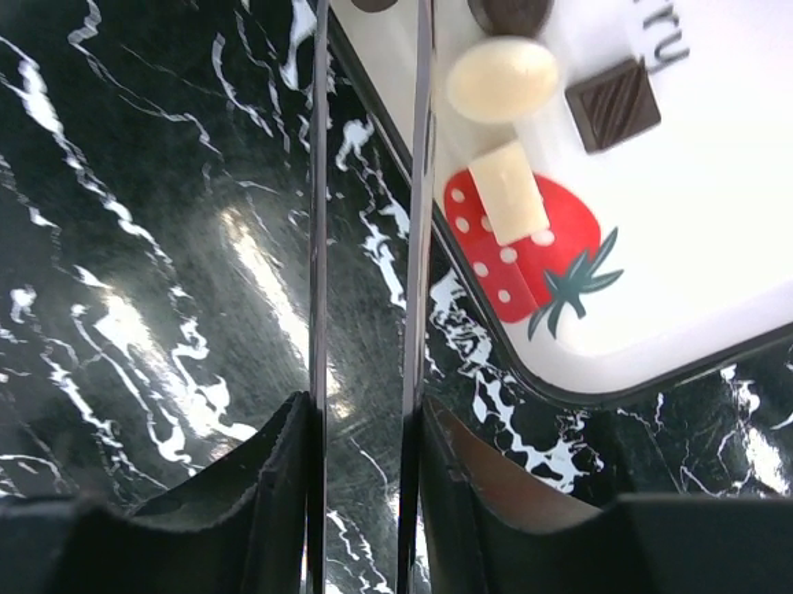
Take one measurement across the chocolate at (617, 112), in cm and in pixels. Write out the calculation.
Actual size ≈ 2.7 cm
Edges: (599, 72), (629, 137)
Size in the image = sqrt((629 - 599)^2 + (137 - 72)^2) = 72 px
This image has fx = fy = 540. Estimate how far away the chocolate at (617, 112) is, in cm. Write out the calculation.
Distance from the camera = focal length * actual size / size in the image = 540 * 2.7 / 72 = 20.2 cm
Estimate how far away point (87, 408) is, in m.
0.299
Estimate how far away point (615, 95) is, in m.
0.195
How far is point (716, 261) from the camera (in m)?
0.225
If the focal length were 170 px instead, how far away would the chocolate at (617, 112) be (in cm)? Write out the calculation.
Distance from the camera = focal length * actual size / size in the image = 170 * 2.7 / 72 = 6.4 cm
